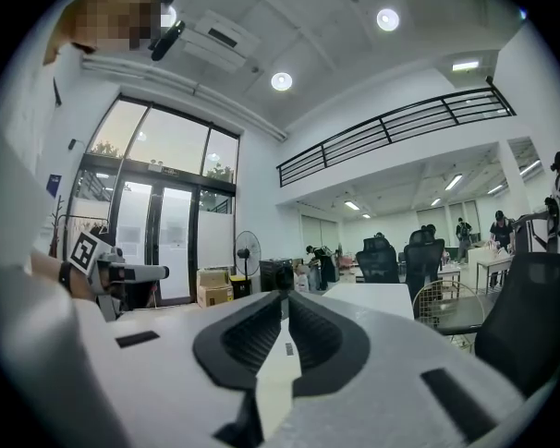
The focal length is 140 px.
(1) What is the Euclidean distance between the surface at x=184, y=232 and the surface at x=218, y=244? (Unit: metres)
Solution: The distance of the surface at x=184, y=232 from the surface at x=218, y=244 is about 0.81 m.
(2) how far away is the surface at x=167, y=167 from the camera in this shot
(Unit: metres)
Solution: From the viewpoint of this photo, the surface at x=167, y=167 is 2.42 m away.
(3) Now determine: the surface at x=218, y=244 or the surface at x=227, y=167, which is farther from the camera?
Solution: Checking the surface at x=218, y=244 against the surface at x=227, y=167, the farther from the camera turns out to be the surface at x=227, y=167.
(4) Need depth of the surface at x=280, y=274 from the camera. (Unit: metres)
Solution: Along the camera's viewing axis, the surface at x=280, y=274 is 2.83 m out.
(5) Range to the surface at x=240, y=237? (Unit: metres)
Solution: In this image, the depth of the surface at x=240, y=237 is roughly 2.48 m.
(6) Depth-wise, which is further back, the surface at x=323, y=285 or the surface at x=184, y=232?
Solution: Between the surface at x=323, y=285 and the surface at x=184, y=232, the greater distance from the camera belongs to the surface at x=323, y=285.
